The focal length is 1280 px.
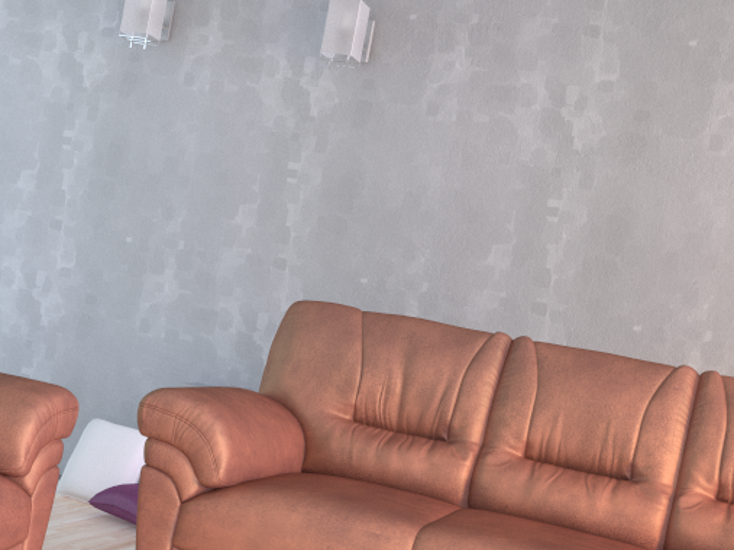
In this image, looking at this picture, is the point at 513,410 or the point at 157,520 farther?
the point at 513,410

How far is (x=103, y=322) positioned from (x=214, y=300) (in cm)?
52

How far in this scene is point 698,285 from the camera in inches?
187

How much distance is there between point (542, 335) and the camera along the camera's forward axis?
4.89 m

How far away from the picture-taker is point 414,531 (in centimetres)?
324

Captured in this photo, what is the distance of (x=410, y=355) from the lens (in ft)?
13.1

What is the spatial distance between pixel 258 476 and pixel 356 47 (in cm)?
207

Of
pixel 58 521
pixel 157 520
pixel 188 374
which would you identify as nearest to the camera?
pixel 157 520

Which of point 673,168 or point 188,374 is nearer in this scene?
point 673,168

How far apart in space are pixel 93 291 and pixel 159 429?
2.15 meters

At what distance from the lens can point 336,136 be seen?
17.0ft

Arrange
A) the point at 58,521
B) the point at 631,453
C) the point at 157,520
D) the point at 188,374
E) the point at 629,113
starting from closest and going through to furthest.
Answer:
the point at 157,520 → the point at 631,453 → the point at 58,521 → the point at 629,113 → the point at 188,374

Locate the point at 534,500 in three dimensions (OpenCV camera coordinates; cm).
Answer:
(48, 64, 369)

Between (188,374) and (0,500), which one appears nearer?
(0,500)

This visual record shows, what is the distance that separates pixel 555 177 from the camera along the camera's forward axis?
4925 mm

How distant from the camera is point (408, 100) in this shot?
5.10m

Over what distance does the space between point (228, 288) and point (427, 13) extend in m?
1.35

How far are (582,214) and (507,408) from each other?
1.26 meters

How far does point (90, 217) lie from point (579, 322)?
6.89 ft

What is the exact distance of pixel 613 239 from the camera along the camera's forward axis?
15.9 ft

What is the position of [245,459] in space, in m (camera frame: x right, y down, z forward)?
(-0.33, 0.50, 3.47)

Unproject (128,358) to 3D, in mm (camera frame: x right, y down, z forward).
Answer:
(-1008, 351, 5352)

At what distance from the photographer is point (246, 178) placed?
526 cm
